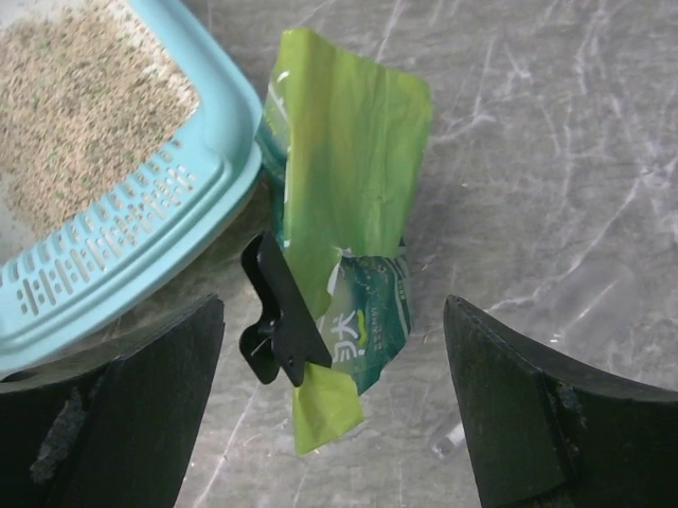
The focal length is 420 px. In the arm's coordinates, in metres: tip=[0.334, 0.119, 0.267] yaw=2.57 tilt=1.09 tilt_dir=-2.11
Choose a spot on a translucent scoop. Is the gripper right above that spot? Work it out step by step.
Translucent scoop: pixel (587, 311)
Going straight down, the gripper lands at: (352, 319)
Error right in the image ≈ 0.214 m
Error up in the image ≈ 0.013 m
Image right, in the arm's axes = (cos(yaw), sin(yaw)) = (cos(2.57), sin(2.57)) = (-0.841, 0.541)
Image up, in the arm's axes = (-sin(yaw), cos(yaw)) = (-0.541, -0.841)
Move = error right × image right + error up × image up = 0.214 × (-0.841, 0.541) + 0.013 × (-0.541, -0.841) = (-0.187, 0.105) m
Target = tip + move = (0.334, 0.119) + (-0.187, 0.105) = (0.147, 0.224) m
Distance to move = √((-0.187)² + 0.105²) = 0.214 m
Lined up (within 0.02 m)? 0.214 ≥ 0.02, so no
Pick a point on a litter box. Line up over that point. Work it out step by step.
Litter box: pixel (95, 267)
Going straight down, the gripper lands at: (352, 319)
Error right in the image ≈ -0.193 m
Error up in the image ≈ 0.040 m
Image right, in the arm's axes = (cos(yaw), sin(yaw)) = (cos(2.57), sin(2.57)) = (-0.841, 0.541)
Image up, in the arm's axes = (-sin(yaw), cos(yaw)) = (-0.541, -0.841)
Move = error right × image right + error up × image up = -0.193 × (-0.841, 0.541) + 0.040 × (-0.541, -0.841) = (0.141, -0.138) m
Target = tip + move = (0.334, 0.119) + (0.141, -0.138) = (0.475, -0.019) m
Distance to move = √(0.141² + (-0.138)²) = 0.197 m
Lined up to begin with (within 0.02 m)? 0.197 ≥ 0.02, so no
